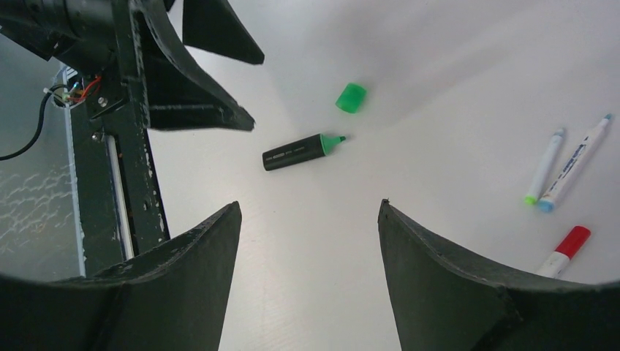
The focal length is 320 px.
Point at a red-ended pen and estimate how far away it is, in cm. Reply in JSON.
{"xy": [573, 241], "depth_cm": 26.5}
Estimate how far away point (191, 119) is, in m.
0.24
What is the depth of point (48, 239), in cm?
43.0
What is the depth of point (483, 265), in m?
0.08
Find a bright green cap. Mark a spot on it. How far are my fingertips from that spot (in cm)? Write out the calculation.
Where the fingertips would meet: at (309, 211), depth ≈ 14.9 cm
Bright green cap: at (349, 102), depth ≈ 36.1 cm
Forward = object depth − fingertip depth = 36.1 − 14.9 = 21.2 cm
Right of the fingertips ≈ 4.4 cm
Down from the fingertips ≈ -10.1 cm
Straight-line distance = √(forward² + right² + down²) = √(21.2² + 4.4² + (-10.1)²) = 23.9 cm
